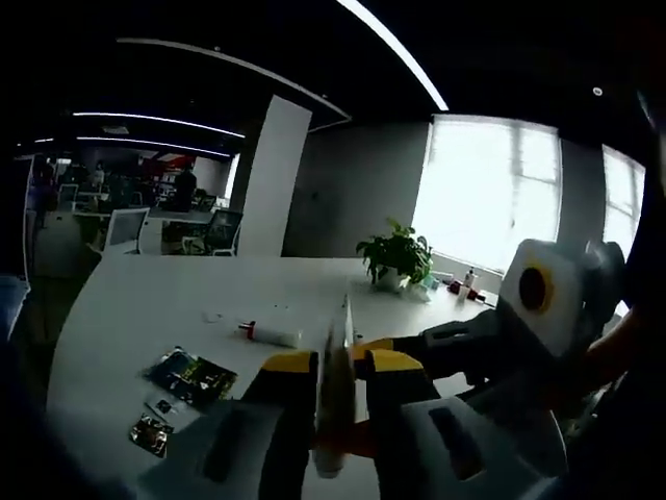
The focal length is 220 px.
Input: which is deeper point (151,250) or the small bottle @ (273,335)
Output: point (151,250)
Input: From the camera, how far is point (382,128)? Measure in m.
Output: approx. 2.868m
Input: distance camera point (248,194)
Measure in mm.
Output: approx. 2657mm
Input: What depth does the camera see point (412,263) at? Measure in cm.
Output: approx. 104.4cm
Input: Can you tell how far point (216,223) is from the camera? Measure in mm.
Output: approx. 2039mm
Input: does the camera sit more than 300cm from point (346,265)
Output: no
